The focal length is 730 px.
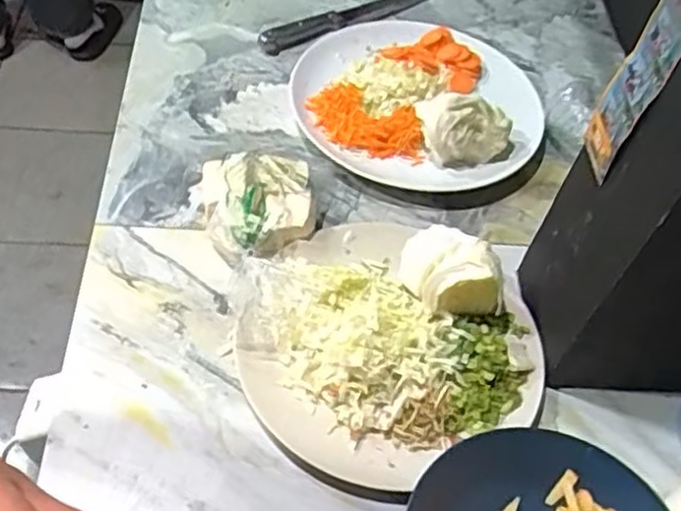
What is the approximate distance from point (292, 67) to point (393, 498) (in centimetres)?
51.2

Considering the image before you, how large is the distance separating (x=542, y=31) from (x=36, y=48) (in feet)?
5.944

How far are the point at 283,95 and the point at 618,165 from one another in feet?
1.350

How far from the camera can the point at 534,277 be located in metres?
0.659

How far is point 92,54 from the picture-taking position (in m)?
2.220

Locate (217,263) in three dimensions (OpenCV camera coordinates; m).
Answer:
(-0.113, 0.007, 0.668)

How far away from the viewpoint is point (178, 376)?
1.949 ft

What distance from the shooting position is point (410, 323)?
61.0 cm

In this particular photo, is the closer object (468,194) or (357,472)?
(357,472)

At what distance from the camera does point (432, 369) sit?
0.584 metres

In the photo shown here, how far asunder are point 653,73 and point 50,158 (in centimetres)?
187.2

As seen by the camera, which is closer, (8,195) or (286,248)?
(286,248)

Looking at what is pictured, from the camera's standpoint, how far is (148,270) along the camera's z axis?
0.662 m

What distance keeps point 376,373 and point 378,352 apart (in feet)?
0.059

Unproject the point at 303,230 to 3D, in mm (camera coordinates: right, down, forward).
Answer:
(-34, -22, 673)

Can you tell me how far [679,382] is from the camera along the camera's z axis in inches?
23.57

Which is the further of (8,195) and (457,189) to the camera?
(8,195)

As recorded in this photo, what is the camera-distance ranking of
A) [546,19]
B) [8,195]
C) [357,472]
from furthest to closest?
[8,195]
[546,19]
[357,472]

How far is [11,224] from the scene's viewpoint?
1833 millimetres

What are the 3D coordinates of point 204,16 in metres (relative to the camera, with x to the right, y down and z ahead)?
(-0.168, -0.294, 0.911)

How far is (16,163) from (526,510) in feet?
6.191

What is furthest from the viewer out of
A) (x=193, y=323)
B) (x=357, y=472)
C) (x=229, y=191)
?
(x=229, y=191)

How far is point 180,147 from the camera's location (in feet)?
2.473
